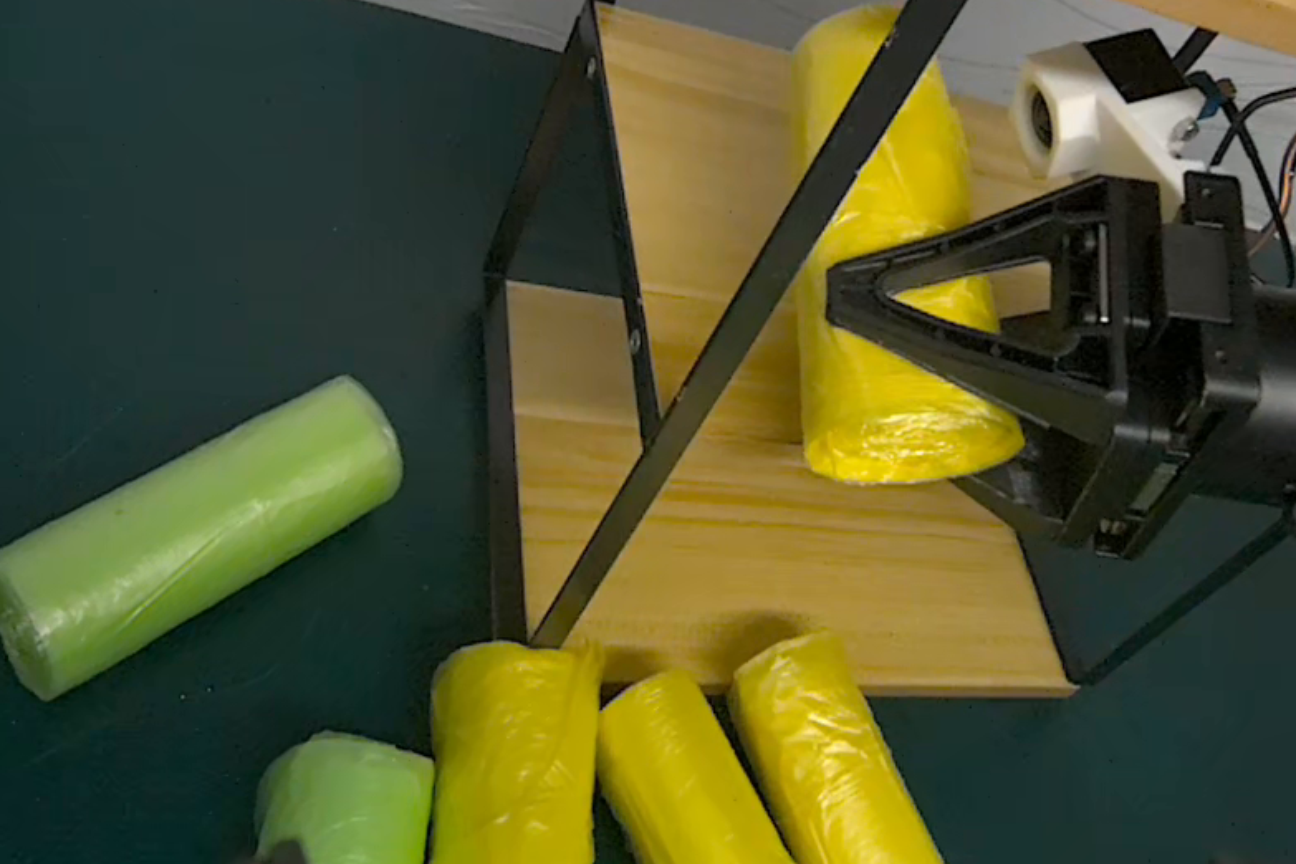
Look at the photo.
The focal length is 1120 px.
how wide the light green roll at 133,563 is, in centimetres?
4.7 cm
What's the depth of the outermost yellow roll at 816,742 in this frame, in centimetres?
42.3 cm
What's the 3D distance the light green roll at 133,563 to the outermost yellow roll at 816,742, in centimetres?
24.7 cm
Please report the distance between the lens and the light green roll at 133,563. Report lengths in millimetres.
371 mm
